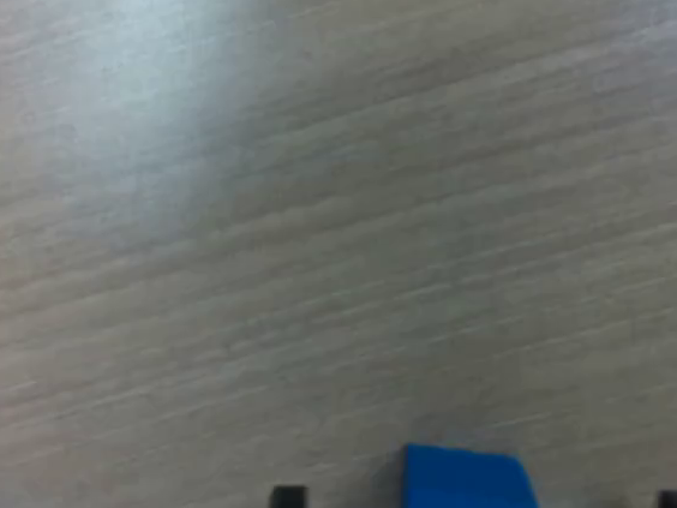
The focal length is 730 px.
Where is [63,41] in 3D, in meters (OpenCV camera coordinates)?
(-0.062, -0.048, 0.166)

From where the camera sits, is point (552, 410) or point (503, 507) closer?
point (503, 507)

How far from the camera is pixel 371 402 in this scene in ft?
0.550

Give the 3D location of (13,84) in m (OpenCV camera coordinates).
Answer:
(-0.074, -0.038, 0.168)

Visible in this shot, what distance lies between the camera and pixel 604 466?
0.543ft

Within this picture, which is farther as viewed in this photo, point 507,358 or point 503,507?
point 507,358

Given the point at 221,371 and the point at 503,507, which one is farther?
the point at 221,371

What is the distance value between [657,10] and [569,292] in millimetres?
63

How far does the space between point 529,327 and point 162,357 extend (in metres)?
0.084

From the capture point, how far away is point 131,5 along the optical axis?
165 mm

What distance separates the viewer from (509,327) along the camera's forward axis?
165 millimetres

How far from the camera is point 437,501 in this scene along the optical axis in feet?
0.467

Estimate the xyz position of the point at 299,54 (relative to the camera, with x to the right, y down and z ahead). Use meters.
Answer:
(-0.009, -0.044, 0.163)

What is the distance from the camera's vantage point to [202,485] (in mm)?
171

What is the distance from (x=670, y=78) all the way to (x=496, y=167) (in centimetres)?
4.0

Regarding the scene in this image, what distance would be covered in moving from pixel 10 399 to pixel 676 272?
15.4cm

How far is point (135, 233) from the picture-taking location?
16.8 centimetres

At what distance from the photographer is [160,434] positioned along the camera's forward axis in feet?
0.562

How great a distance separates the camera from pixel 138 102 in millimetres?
166

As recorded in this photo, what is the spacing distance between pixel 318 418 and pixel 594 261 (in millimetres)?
71

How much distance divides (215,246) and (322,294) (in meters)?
0.027
